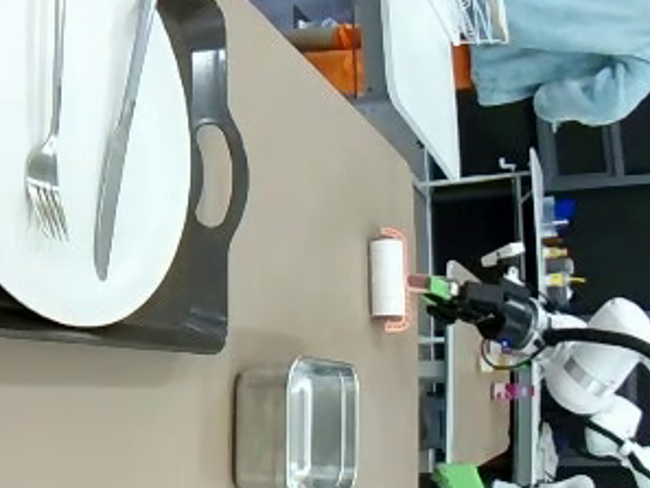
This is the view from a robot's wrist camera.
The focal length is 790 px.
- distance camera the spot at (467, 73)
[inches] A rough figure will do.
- roughly 87 in
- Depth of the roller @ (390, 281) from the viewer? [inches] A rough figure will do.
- roughly 43 in
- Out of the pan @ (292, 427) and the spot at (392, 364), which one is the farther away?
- the spot at (392, 364)
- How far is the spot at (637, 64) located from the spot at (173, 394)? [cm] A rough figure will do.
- roughly 171 cm
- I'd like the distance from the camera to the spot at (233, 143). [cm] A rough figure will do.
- roughly 64 cm
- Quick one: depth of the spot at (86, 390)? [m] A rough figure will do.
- roughly 0.47 m
